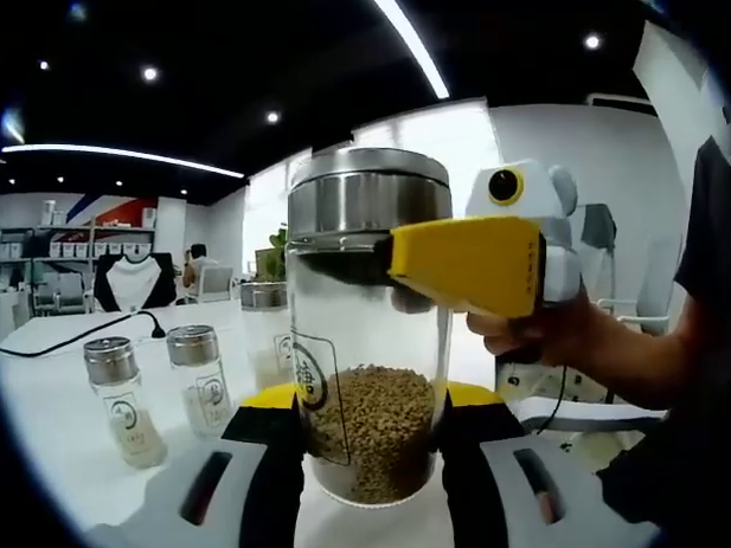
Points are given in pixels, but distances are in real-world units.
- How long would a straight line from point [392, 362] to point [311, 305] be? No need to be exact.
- around 0.03 m
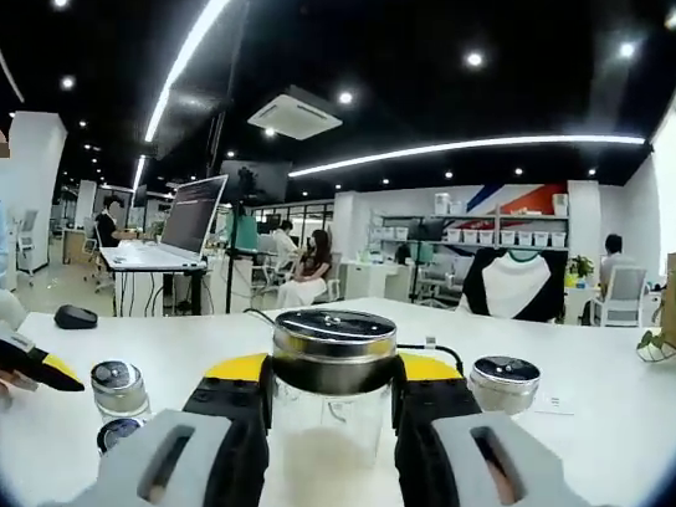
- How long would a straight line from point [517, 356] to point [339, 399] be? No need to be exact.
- around 0.37 m
